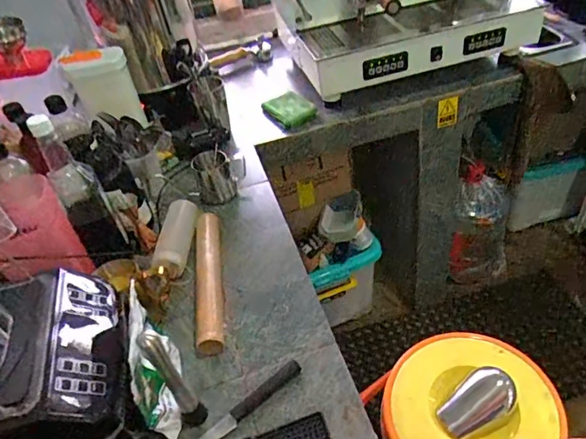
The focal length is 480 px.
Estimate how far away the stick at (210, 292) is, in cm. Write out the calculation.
Edges: (210, 212), (210, 356)
True size ≈ 25.0 cm
Size in the image = 356 - 212 = 144 px
Depth = focal length × true size / size in the image = 480 × 25.0 / 144 = 83.3 cm
